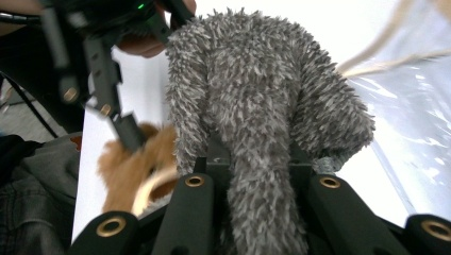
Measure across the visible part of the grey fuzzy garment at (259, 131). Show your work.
Physical size: about 7.6 cm
Opposite edges: (176, 133), (374, 129)
Size in the image = sqrt((374 - 176)^2 + (133 - 129)^2) = 198 px
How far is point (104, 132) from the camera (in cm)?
26.3
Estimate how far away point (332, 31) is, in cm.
32.4
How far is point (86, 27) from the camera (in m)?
0.137
